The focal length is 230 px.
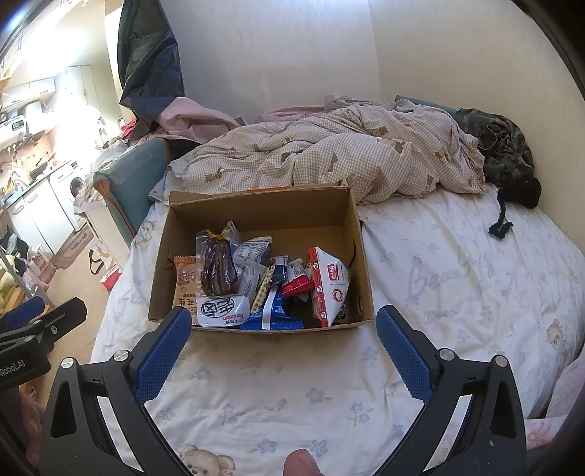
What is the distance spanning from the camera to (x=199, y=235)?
31.9cm

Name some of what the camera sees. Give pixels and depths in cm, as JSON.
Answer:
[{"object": "cardboard box", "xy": [255, 212], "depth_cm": 34.7}, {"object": "snacks", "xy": [255, 282], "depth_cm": 31.9}, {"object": "bed", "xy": [456, 275], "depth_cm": 30.4}]

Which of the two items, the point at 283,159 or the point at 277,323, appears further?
the point at 283,159

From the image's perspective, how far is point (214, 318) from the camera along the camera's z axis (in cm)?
26.2

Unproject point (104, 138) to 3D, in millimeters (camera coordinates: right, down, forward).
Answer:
(-2540, -1483, 2166)

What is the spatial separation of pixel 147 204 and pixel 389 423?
0.838 meters

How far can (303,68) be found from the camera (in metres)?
1.296

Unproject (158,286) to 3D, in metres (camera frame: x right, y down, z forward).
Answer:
(-0.173, 0.060, 0.276)

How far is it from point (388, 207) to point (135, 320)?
0.598m

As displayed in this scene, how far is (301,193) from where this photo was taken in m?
0.307

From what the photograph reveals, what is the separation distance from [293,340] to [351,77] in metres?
1.833

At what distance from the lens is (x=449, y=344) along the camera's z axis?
0.221 meters

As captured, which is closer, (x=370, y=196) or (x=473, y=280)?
(x=473, y=280)

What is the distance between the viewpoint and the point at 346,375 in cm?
24.3

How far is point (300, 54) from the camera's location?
4.006ft

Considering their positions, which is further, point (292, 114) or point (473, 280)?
point (292, 114)

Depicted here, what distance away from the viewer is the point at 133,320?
0.334 meters

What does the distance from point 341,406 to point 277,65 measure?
1.836 metres
